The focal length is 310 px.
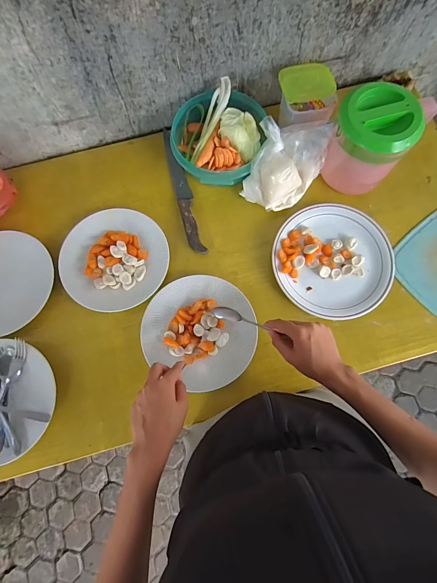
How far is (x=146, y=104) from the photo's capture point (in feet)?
2.061

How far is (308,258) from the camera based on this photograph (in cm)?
58.9

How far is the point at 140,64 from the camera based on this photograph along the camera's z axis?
1.795ft

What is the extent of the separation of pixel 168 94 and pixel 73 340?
20.33 inches

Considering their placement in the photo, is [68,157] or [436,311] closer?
[436,311]

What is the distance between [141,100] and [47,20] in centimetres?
19.6

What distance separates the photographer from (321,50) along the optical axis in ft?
2.060

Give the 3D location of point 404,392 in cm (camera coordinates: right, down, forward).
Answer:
(80.4, 43.5, 133.7)

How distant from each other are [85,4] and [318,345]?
58.6cm

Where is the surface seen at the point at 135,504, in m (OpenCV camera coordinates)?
(-0.090, 0.230, 0.334)

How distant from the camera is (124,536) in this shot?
1.055 feet

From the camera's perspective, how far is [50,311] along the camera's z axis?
0.569 metres

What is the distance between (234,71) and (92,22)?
269mm

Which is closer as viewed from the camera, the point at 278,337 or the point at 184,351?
the point at 278,337

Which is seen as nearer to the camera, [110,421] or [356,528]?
[356,528]

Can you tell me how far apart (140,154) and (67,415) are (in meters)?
0.545

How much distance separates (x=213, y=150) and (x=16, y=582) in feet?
5.513

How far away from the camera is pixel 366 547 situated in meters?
0.180

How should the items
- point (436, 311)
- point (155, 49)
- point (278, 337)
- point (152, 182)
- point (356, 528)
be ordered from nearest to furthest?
point (356, 528) < point (278, 337) < point (155, 49) < point (436, 311) < point (152, 182)

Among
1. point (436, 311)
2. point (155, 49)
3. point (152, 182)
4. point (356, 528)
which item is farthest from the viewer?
point (152, 182)

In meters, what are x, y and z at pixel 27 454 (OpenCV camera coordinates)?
(-0.314, 0.268, 0.508)

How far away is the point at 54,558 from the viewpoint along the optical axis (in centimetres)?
119.7

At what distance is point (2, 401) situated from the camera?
1.746 ft
